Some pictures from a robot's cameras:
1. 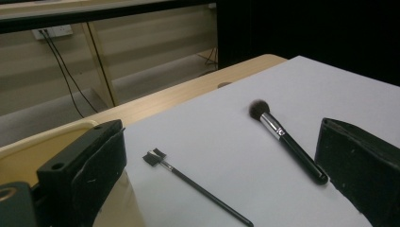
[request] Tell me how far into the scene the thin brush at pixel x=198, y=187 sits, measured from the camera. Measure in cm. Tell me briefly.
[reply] Close to 24.0 cm.
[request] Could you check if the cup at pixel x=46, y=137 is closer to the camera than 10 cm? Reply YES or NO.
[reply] NO.
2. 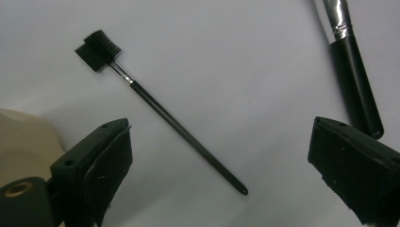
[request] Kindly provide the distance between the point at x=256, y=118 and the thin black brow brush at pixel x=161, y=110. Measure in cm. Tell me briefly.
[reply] About 7.2 cm apart.
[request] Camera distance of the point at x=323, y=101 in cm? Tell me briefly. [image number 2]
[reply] 16.1 cm, roughly.
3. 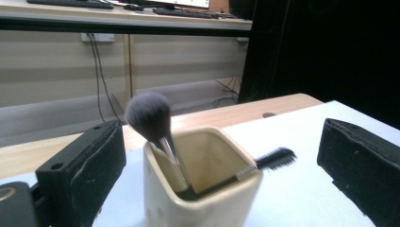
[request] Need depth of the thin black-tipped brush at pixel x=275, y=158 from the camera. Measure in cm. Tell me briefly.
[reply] I'd estimate 14.9 cm.
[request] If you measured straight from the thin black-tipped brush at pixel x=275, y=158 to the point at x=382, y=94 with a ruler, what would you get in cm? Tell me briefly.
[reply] I'd say 113.0 cm.
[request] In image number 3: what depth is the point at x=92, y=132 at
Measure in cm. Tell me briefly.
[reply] 7.7 cm or so.
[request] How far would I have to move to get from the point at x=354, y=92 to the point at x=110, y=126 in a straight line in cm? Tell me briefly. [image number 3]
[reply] Around 128.5 cm.
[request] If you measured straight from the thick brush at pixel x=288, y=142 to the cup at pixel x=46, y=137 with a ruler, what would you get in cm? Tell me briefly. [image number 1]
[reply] approx 27.1 cm
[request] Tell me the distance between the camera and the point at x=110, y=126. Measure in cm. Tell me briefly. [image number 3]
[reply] I'd say 8.3 cm.
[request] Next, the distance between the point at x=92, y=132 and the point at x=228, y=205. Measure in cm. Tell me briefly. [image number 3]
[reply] Approximately 10.7 cm.
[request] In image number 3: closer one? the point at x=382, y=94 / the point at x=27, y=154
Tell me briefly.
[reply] That's the point at x=27, y=154.
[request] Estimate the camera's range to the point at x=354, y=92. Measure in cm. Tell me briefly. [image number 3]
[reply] 105.0 cm or so.
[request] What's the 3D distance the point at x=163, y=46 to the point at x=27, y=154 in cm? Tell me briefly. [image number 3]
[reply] Roughly 122.1 cm in a straight line.
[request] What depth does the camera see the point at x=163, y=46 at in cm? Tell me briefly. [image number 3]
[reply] About 141.5 cm from the camera.
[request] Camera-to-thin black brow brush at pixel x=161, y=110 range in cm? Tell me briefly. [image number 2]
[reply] 14.9 cm.
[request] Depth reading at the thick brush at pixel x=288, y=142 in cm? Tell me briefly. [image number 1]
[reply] The depth is 27.9 cm.
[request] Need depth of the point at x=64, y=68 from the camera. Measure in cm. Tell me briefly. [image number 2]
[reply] Roughly 14.9 cm from the viewpoint.
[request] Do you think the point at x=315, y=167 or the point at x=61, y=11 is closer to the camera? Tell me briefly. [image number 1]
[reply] The closer one is the point at x=315, y=167.
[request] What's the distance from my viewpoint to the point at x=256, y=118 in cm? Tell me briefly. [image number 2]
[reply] 15.5 cm from the camera.
